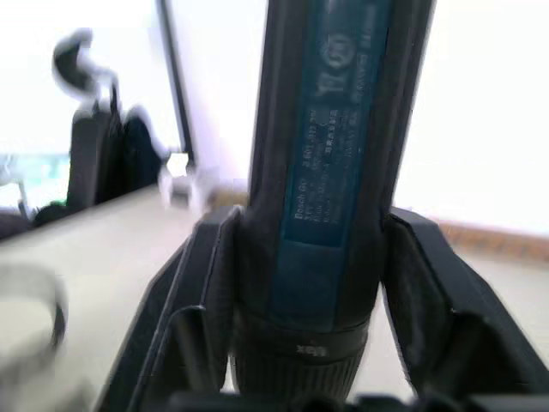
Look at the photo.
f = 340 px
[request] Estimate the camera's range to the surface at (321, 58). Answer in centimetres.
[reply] about 6.4 centimetres
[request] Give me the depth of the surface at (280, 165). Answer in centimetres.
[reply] about 7.1 centimetres
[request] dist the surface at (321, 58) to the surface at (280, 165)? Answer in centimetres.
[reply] about 2.2 centimetres
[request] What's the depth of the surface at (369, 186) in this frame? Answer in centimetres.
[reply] about 7.0 centimetres
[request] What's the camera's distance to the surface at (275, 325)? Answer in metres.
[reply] about 0.079 metres
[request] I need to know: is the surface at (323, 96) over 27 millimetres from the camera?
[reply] yes
